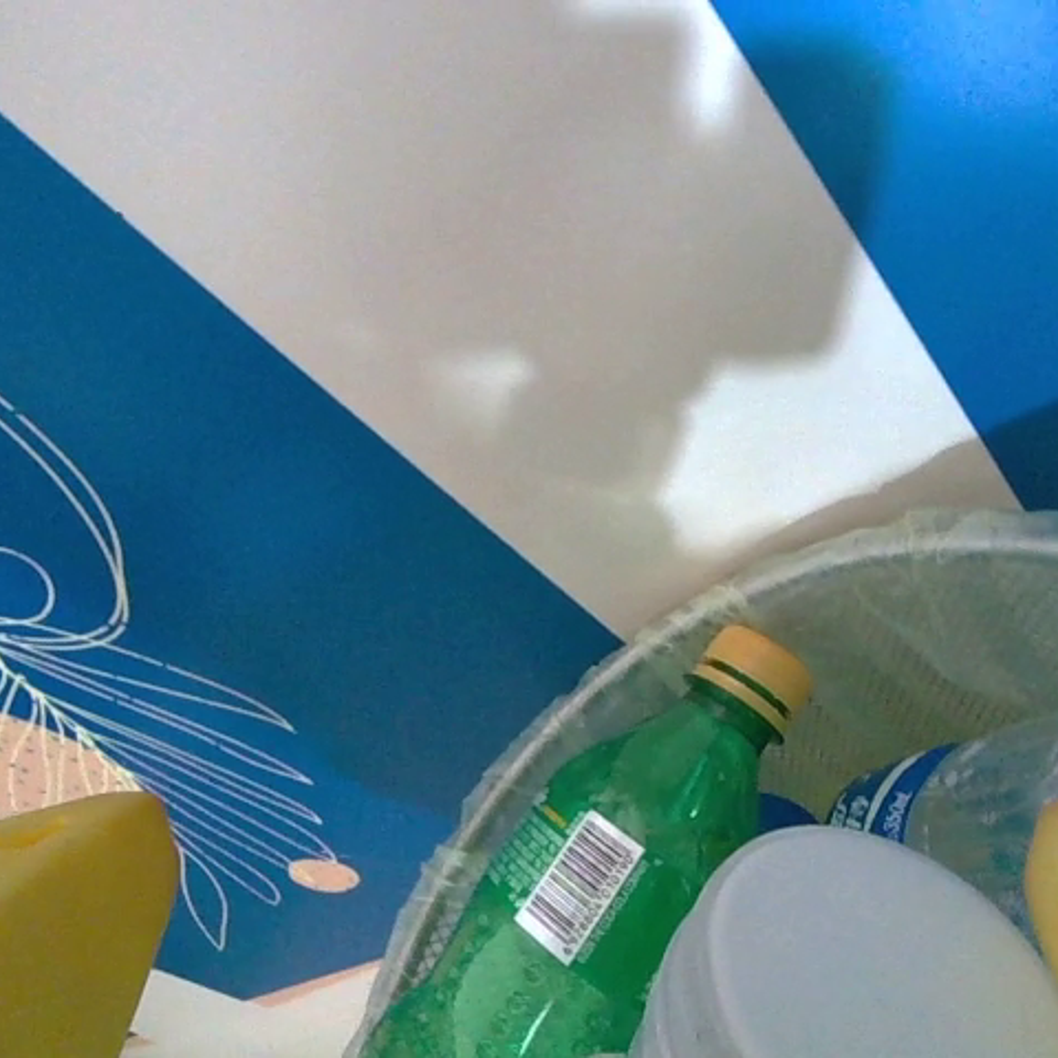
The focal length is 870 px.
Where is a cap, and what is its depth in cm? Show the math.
Location: (741, 660)
Opposite edges: (712, 644), (802, 704)
Size in the image = √((802 - 712)² + (704 - 644)²) = 108 px
True size ≈ 2.9 cm
Distance = focal length · true size / size in the image = 870 · 2.9 / 108 = 23.4 cm
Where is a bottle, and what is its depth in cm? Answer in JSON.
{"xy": [541, 975], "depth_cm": 19.5}
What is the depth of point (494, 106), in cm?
16.9
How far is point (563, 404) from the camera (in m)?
0.217
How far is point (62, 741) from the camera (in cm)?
34.0
